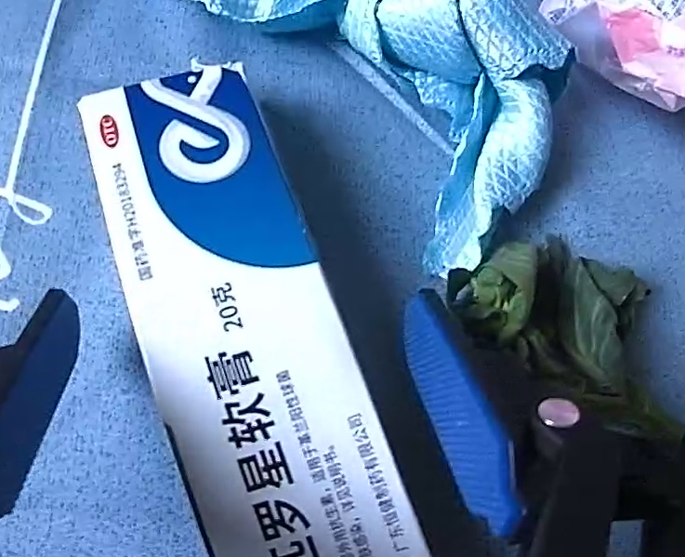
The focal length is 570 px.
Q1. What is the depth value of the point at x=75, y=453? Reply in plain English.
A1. The estimated depth of the point at x=75, y=453 from the camera is 12.0 centimetres.

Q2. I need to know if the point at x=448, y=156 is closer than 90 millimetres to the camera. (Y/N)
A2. N

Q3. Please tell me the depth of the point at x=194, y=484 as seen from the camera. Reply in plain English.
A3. The point at x=194, y=484 sits 10.2 centimetres from the camera.

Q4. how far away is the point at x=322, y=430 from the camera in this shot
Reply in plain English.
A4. The point at x=322, y=430 is at a depth of 10.9 centimetres.

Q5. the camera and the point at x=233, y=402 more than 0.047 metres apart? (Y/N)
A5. Y

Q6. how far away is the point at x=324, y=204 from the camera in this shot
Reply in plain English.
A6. Looking through the camera, the point at x=324, y=204 is about 14.7 centimetres away.

